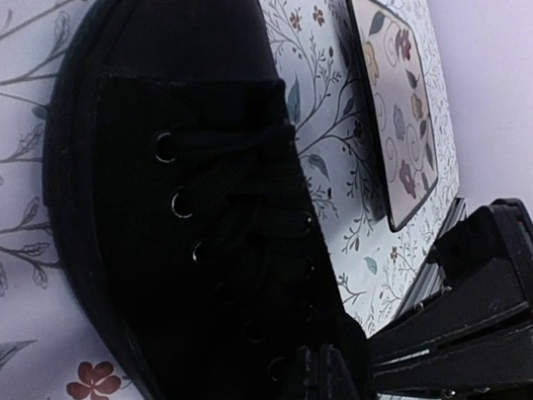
Centering the claw on the shoe at (189, 237) means moving it 1.4 inches to the left and 1.4 inches up.
The remaining forward travel before the fingers are even with the shoe at (189, 237) is 0.5 inches.
